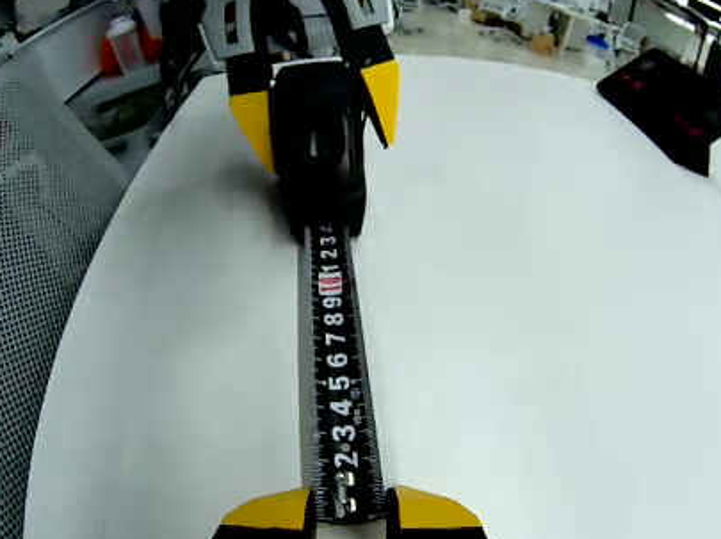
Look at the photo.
- point-to-point distance pixel 584,237–the black steel blade at 333,367: 7.2 inches
- pixel 584,237-the black steel blade at 333,367 closer to camera: The black steel blade at 333,367
- point-to-point distance pixel 212,48–pixel 114,369: 6.9 inches
- depth excess of pixel 620,139 over pixel 504,525: 8.7 inches
- pixel 114,369 depth value: 6.0 inches
- pixel 328,381-to-pixel 212,48 depth gap: 1.2 inches
- camera-to-pixel 488,374 distance: 6.0 inches
- est. distance pixel 620,139 to pixel 488,374: 13.8 inches
